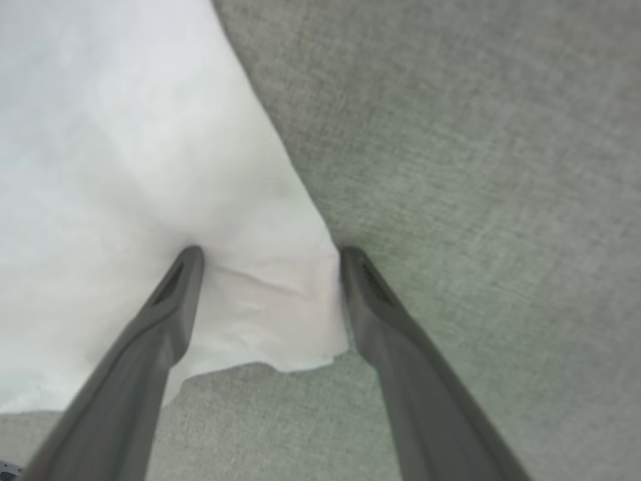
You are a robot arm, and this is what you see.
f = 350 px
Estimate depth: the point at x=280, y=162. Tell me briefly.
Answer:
It's roughly 0.098 m from the lens.
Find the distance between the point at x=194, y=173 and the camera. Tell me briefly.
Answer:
I'd say 0.095 m.
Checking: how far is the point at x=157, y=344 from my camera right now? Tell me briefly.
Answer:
0.074 m.
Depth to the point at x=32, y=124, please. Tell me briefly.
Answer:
Depth: 0.087 m.
